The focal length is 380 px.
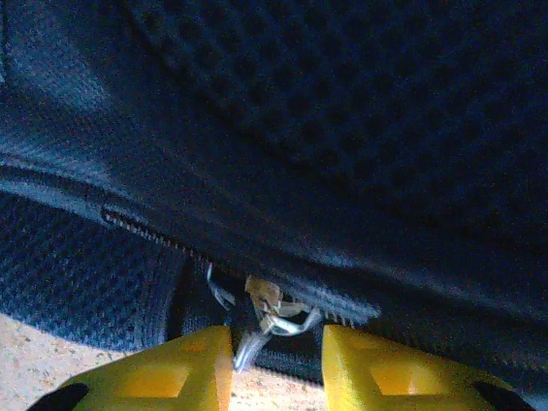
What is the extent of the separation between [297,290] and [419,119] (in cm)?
4.4

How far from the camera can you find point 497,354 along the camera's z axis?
0.242 ft

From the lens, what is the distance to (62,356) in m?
0.14

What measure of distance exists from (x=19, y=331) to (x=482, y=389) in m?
0.16

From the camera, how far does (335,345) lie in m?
0.08

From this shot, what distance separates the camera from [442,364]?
0.227ft

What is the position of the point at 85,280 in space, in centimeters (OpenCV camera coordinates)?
(-5.3, 2.1, 10.6)

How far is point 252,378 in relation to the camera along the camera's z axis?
12.4 cm

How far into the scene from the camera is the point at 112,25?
0.262 feet

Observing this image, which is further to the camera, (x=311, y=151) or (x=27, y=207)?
(x=27, y=207)

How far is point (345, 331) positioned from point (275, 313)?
0.055 ft

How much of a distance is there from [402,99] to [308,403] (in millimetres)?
97

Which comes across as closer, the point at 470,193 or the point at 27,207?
the point at 470,193

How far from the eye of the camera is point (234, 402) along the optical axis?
127 mm

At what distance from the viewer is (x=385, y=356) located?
7.3cm

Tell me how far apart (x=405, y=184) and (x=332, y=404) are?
0.168ft

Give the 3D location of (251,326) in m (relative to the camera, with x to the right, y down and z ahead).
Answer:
(-0.005, 0.029, 0.092)

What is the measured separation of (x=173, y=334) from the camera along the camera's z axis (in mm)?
104

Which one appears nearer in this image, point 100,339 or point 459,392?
point 459,392

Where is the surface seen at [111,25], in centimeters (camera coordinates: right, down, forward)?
(-3.5, -3.8, 8.0)
